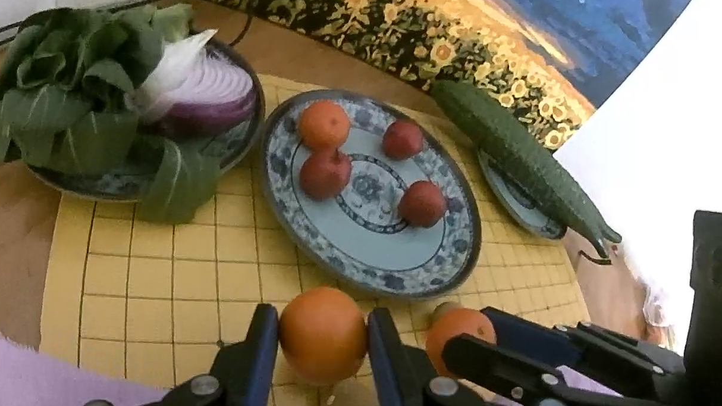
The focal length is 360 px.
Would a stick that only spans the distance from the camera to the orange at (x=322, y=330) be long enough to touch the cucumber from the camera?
No.
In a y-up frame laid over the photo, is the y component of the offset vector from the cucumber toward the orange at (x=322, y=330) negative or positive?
Negative.
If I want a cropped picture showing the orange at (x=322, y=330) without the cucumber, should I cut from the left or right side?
Right.
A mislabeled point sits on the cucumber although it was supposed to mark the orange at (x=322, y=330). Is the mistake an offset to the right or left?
Right.
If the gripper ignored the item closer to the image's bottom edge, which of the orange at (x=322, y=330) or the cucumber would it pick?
The cucumber.
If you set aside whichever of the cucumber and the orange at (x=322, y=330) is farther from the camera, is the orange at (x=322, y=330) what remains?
Yes.
